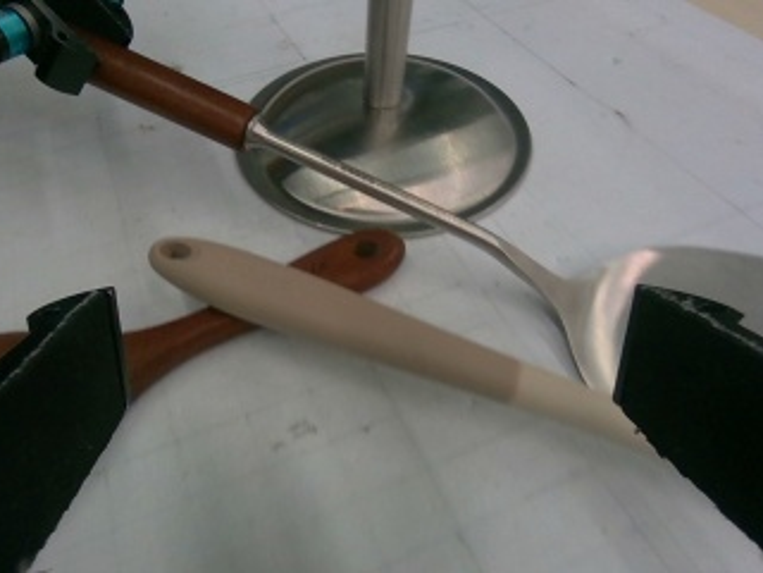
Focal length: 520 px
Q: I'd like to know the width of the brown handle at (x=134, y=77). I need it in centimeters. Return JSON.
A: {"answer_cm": 1.6}
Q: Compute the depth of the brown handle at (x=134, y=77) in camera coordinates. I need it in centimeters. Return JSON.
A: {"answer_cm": 18.8}
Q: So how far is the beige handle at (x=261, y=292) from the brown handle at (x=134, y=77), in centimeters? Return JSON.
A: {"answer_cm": 9.3}
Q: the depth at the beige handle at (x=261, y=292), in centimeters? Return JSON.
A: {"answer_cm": 16.9}
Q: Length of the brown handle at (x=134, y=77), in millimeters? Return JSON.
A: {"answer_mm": 61}
